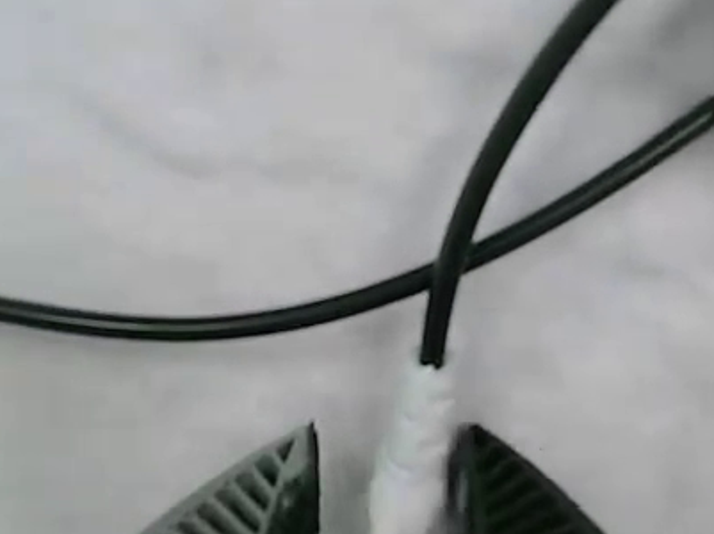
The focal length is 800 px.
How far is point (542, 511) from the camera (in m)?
0.107
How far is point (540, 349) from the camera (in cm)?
11.9
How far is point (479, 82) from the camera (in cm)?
10.6
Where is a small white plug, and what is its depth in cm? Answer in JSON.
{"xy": [410, 472], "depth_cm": 12.2}
